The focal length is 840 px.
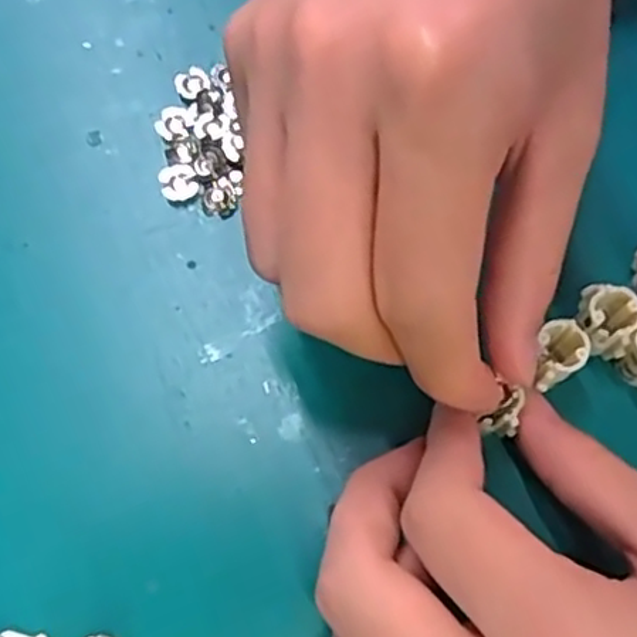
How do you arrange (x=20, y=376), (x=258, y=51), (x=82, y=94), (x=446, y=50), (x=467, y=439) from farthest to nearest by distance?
1. (x=82, y=94)
2. (x=20, y=376)
3. (x=467, y=439)
4. (x=258, y=51)
5. (x=446, y=50)

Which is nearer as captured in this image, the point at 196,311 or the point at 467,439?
the point at 467,439

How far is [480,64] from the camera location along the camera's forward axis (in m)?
0.155

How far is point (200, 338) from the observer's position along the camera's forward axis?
24.6 centimetres

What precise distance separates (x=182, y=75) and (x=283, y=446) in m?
0.123

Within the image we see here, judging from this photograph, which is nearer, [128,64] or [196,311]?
[196,311]

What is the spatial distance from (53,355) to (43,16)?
0.118m

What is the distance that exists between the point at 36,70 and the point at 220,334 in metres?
0.110

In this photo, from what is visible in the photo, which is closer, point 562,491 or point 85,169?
point 562,491

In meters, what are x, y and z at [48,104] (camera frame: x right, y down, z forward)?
(-0.087, -0.069, 0.268)

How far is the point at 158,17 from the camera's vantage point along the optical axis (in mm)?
279

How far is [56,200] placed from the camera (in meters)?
0.258

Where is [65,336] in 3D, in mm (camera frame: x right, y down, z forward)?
(-74, 5, 244)

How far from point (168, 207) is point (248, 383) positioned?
6.1cm

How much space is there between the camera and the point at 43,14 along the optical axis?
0.914 ft

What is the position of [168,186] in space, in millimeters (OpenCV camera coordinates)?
(-46, -41, 256)

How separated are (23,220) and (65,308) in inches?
1.26

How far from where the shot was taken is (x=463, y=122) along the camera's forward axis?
0.157 m

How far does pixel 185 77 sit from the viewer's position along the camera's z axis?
0.880 feet

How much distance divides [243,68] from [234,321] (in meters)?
0.082

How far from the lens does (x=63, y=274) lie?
0.821 ft

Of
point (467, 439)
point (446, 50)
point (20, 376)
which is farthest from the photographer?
point (20, 376)

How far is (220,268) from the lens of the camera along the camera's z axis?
25.2 centimetres
